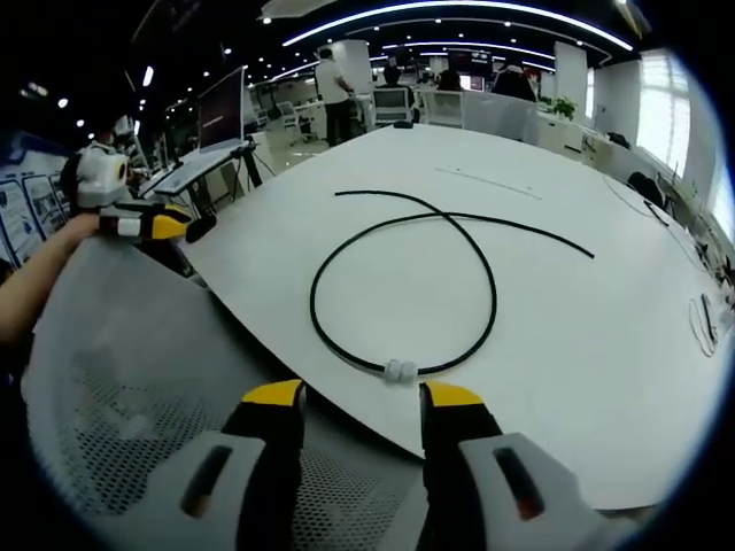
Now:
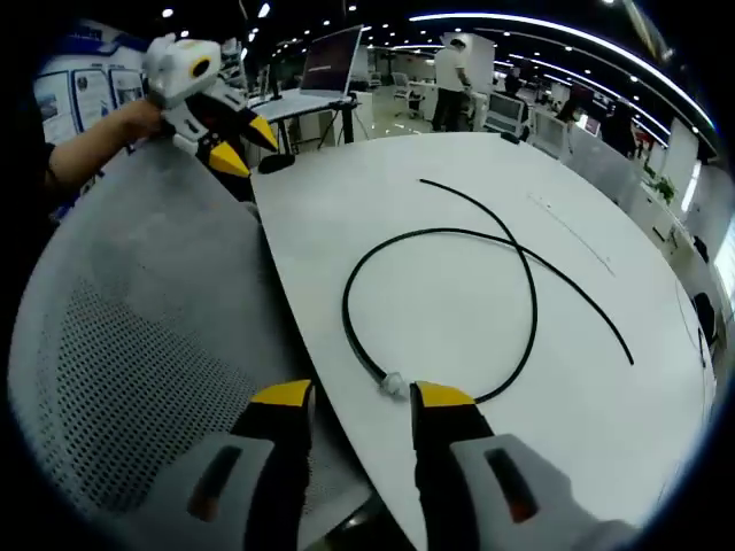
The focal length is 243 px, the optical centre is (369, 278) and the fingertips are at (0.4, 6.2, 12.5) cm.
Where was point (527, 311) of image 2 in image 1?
[477, 263]
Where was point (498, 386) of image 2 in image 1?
[479, 338]
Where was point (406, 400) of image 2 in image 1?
[412, 380]
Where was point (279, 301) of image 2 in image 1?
[256, 351]
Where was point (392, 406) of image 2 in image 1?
[402, 391]
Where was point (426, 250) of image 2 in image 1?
[367, 252]
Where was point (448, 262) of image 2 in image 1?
[389, 253]
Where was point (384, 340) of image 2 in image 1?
[365, 339]
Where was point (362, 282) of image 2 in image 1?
[323, 301]
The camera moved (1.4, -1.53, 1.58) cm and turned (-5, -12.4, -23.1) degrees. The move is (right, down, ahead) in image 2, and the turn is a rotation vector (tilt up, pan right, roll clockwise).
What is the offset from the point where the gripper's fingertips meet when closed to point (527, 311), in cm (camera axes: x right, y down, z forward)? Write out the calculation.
In image 1: (477, 263)
Lens distortion: too large to triangulate
Depth ≈ 26.9 cm
Right of the camera ≈ 20.9 cm
Down from the camera ≈ 4.4 cm
Offset = (right, down, depth) − fingertips = (20.9, 4.4, 26.9) − (0.4, 6.2, 12.5) = (20.5, -1.8, 14.4) cm
Between the fingers? no
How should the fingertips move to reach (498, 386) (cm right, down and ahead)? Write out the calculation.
In image 1: (479, 338)
Lens distortion: too large to triangulate
Depth ≈ 21.1 cm
Right of the camera ≈ 13.7 cm
Down from the camera ≈ 11.3 cm
Offset = (right, down, depth) − fingertips = (13.7, 11.3, 21.1) − (0.4, 6.2, 12.5) = (13.3, 5.1, 8.6) cm
Between the fingers? no
